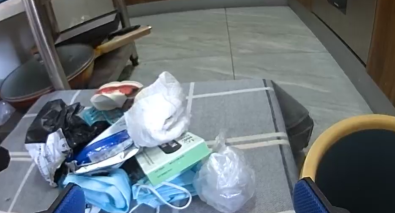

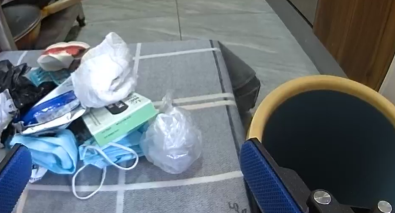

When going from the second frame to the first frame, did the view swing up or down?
up
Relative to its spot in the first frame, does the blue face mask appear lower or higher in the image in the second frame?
higher
